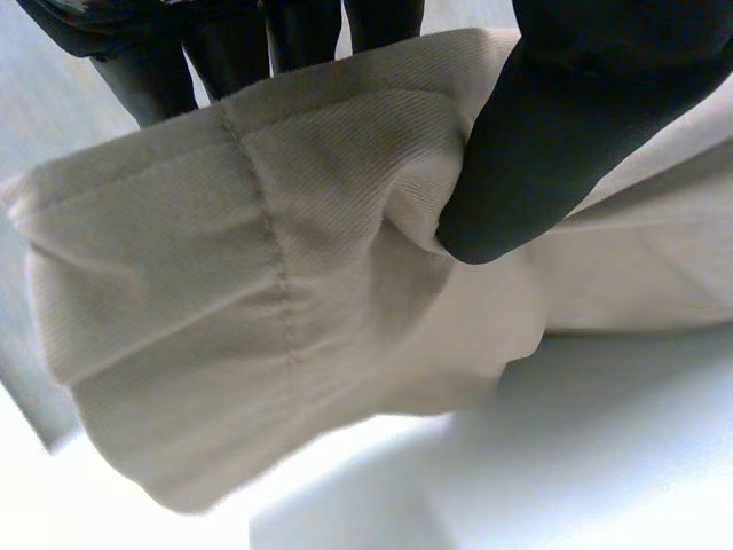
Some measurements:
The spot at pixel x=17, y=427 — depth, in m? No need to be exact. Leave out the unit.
0.59

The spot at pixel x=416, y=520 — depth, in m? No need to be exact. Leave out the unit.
0.36

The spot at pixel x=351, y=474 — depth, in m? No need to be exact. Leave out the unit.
0.42

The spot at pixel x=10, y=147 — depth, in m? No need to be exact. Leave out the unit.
0.56

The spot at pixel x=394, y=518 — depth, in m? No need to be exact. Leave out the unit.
0.37

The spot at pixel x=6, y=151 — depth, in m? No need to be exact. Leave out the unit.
0.56

